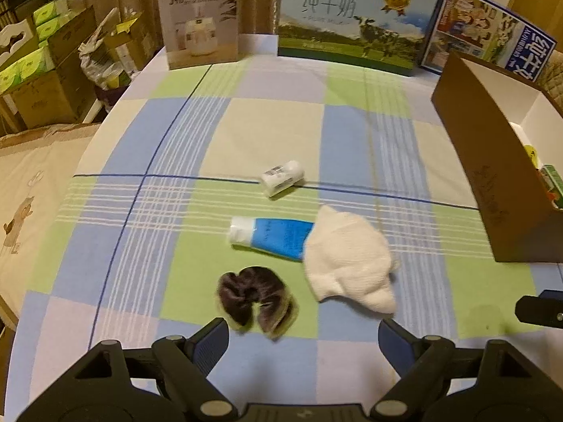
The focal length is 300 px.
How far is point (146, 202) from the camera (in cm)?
31.2
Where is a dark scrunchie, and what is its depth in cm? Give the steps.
Location: (255, 283)
Edges: (230, 272), (283, 327)
Apparent size = √((283 - 230)² + (327 - 272)²) = 76 px
Actual size ≈ 6.8 cm
Distance from the camera = focal length · actual size / apparent size = 300 · 6.8 / 76 = 26.8 cm
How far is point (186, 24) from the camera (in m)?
0.371
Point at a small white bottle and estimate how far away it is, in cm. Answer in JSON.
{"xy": [275, 180], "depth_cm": 31.5}
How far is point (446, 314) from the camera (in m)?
0.282
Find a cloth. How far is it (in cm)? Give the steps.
Location: (346, 256)
Edges: (346, 296), (362, 216)
Apparent size = √((362 - 346)² + (296 - 216)²) = 82 px
Actual size ≈ 7.3 cm
Distance from the camera = focal length · actual size / apparent size = 300 · 7.3 / 82 = 26.7 cm
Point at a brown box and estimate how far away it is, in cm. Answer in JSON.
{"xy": [493, 113], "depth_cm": 30.2}
